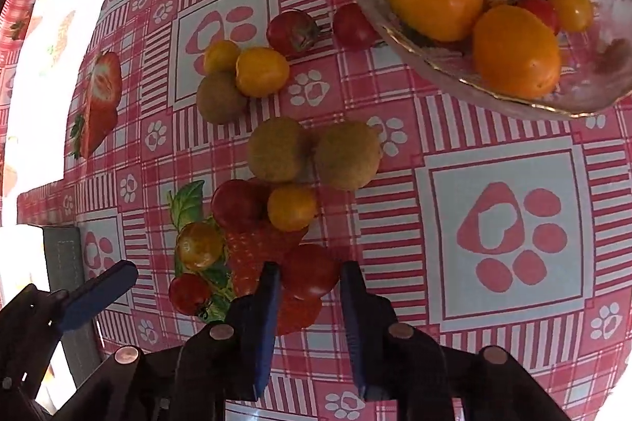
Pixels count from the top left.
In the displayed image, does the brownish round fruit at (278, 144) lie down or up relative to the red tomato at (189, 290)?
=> Up.
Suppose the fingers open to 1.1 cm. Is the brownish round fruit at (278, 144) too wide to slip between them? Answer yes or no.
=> Yes.
